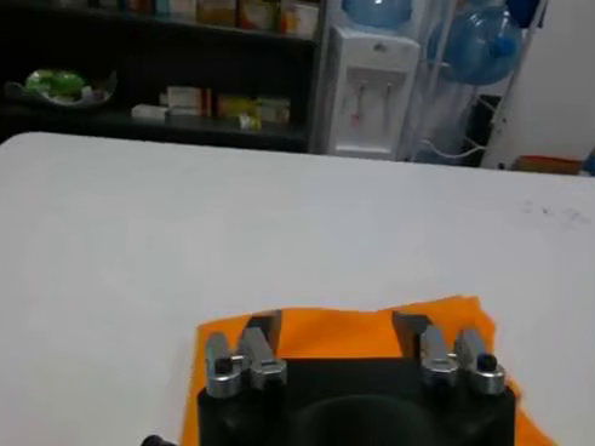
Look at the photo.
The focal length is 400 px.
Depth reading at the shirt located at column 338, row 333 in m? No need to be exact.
0.4
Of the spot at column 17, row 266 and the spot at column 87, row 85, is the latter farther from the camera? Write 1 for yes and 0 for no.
1
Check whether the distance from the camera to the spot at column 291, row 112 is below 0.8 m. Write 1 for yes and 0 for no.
0
